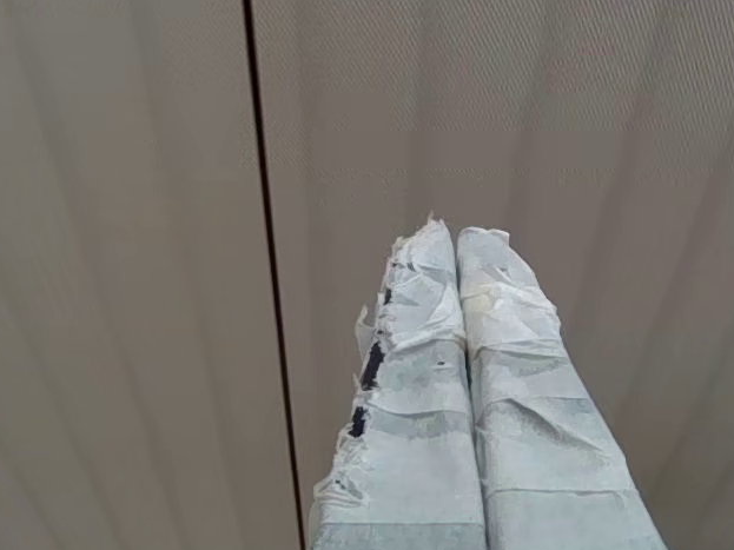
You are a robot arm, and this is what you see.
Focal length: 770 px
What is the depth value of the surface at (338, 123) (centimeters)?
29.4 centimeters
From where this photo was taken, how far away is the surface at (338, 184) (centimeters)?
31.4 centimeters
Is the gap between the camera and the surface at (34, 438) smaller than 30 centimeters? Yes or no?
no
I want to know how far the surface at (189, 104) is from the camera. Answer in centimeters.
28.5 centimeters
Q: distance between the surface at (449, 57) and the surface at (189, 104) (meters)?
0.097 meters
